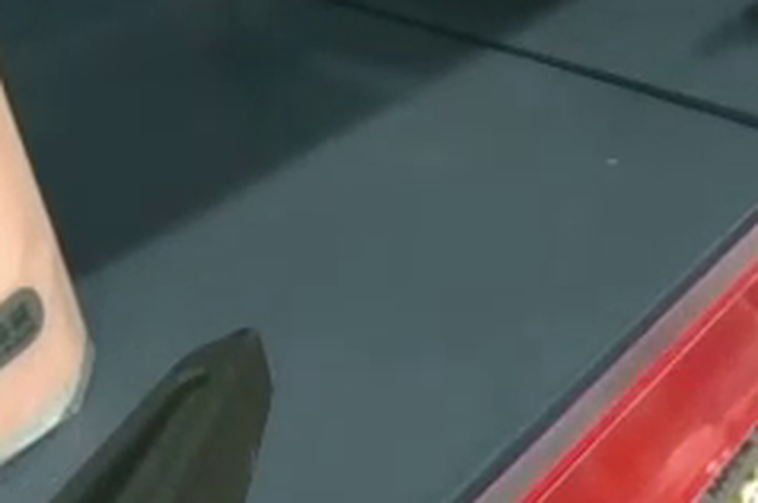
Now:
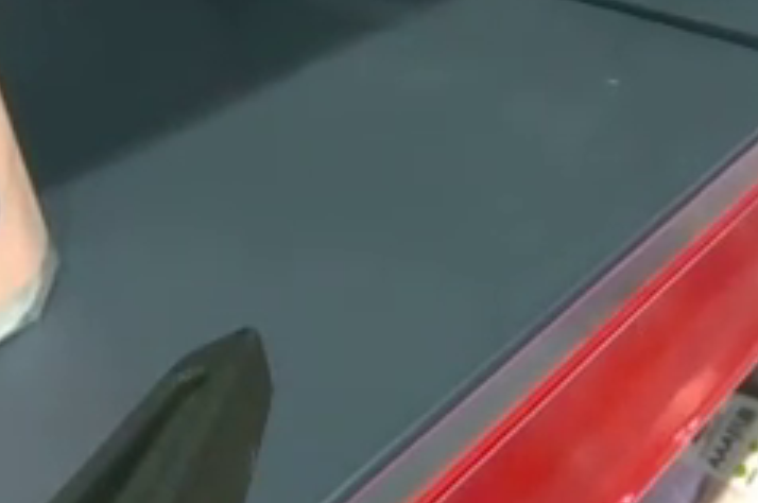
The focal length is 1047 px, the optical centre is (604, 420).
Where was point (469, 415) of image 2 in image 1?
out of view
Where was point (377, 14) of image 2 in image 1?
[388, 90]
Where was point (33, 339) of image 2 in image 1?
[74, 431]
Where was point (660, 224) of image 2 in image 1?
[657, 313]
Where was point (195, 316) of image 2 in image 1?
hidden
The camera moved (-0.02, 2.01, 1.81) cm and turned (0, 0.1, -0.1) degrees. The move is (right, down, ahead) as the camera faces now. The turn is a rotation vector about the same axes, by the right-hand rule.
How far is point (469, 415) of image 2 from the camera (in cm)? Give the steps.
Match in image 1: out of view, so can't triangulate
Estimated depth ≈ 20.4 cm
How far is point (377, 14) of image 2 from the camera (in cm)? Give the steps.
Match in image 1: (388, 90)
Lens distortion: small
Corrected for the turn = (388, 90) rotated by (0, -0.1, 0.1) degrees = (387, 90)
Parallax in y = 90 − 14 = 76 px
Pixels from centre = 90 − 420 = -330 px
Depth = (focal length × move down − pixels from centre × move ahead) ÷ parallax = (1047 × 2.01 − (-330) × 1.81) ÷ 76 = (2104.47 − (-597.3)) ÷ 76 = 2701.77 ÷ 76 = 35.5 cm
